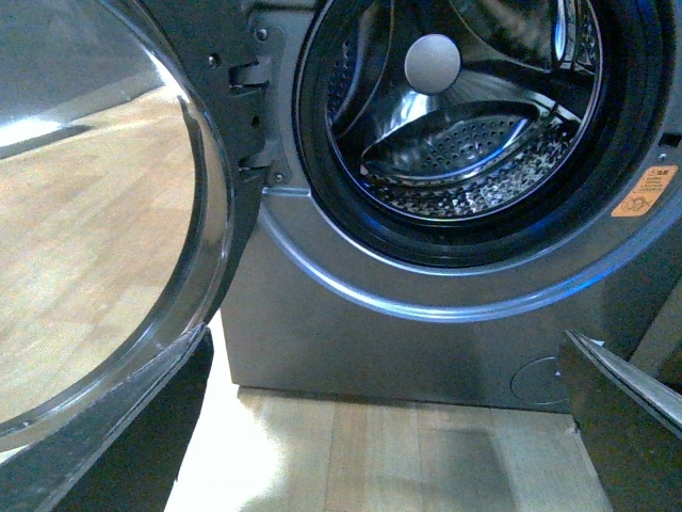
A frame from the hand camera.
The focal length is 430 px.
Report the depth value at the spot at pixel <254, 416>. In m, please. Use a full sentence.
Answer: From the viewpoint of this photo, the spot at pixel <254, 416> is 0.69 m away.
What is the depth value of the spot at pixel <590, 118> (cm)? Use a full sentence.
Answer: The spot at pixel <590, 118> has a depth from the camera of 48 cm.
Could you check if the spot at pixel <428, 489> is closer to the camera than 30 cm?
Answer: Nope
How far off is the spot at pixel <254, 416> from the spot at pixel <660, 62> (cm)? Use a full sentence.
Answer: In the real scene, the spot at pixel <660, 62> and the spot at pixel <254, 416> are separated by 69 cm, point to point.
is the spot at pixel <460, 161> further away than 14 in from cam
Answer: Yep
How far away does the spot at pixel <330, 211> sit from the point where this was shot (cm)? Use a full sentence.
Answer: The range from the camera to the spot at pixel <330, 211> is 53 cm.
